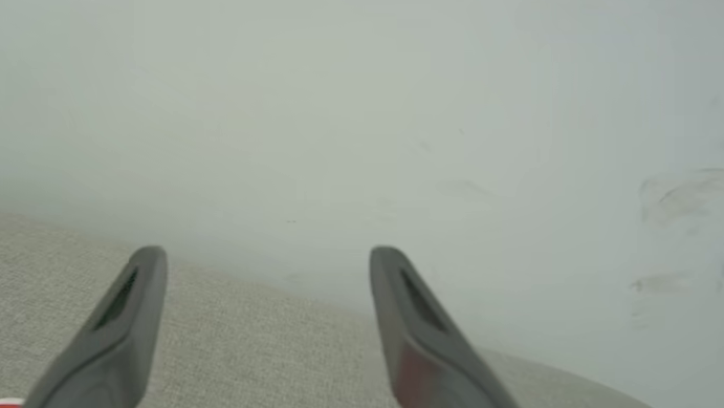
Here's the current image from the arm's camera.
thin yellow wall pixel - No thin yellow wall visible
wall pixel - (x=325, y=18)
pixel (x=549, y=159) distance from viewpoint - 522 millimeters
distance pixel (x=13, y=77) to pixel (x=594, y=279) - 652 millimeters
